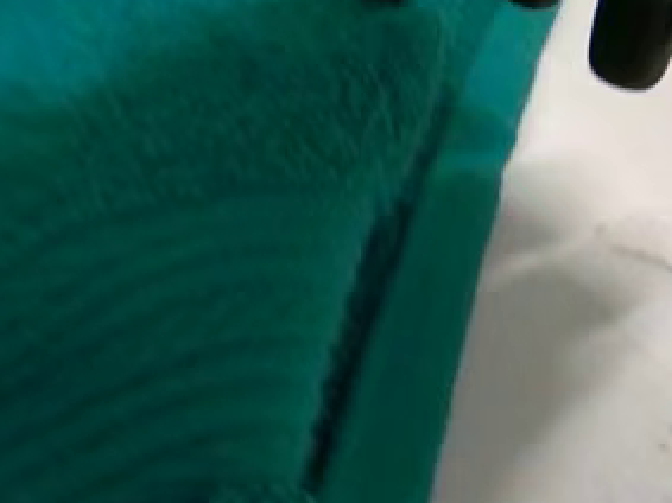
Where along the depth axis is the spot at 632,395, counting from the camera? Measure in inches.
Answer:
6.8 in
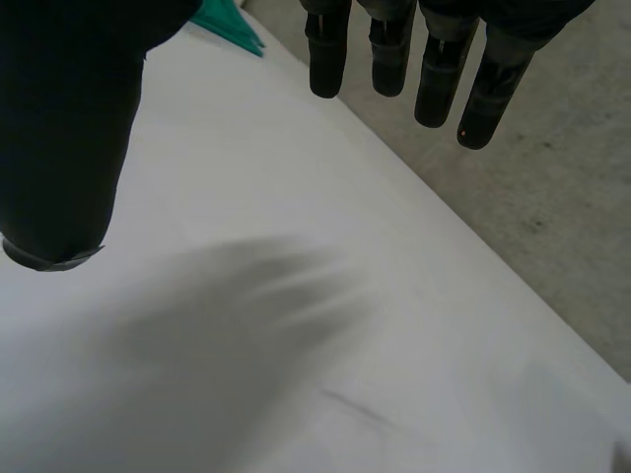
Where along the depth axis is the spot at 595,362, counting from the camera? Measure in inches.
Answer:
20.6 in
